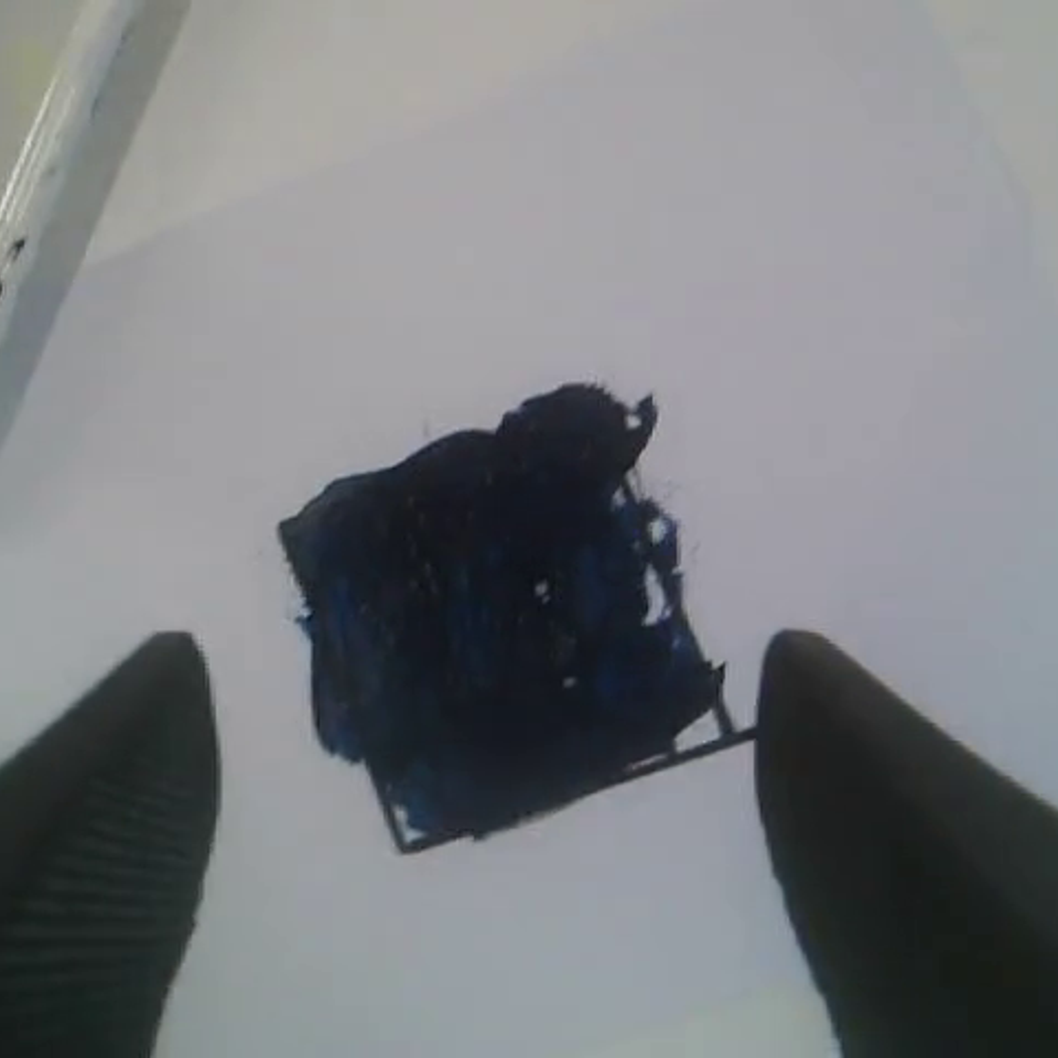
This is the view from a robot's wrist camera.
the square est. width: 9.3 cm
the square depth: 25.4 cm
